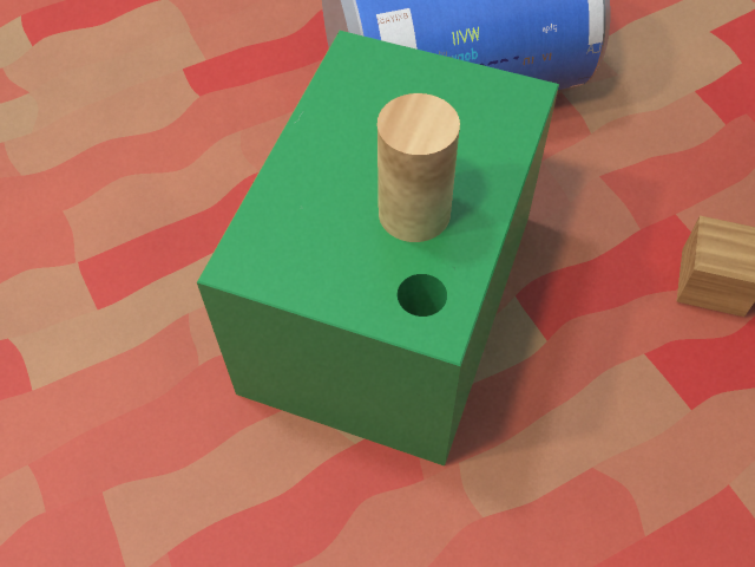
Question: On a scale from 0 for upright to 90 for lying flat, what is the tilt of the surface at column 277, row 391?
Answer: 0°.

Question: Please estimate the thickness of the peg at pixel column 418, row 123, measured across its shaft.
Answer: 2.3cm.

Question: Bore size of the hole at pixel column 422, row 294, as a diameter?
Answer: 1.5cm.

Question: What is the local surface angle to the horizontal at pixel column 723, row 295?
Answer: 90°.

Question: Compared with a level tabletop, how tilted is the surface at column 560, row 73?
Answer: 82°.

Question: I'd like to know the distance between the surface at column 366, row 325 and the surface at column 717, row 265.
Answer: 15.1cm.

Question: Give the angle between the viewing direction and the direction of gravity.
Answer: 32°.

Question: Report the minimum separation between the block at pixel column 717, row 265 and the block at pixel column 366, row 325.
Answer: 6.4cm.

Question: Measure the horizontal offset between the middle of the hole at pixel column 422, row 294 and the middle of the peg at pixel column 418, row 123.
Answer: 3.0cm.

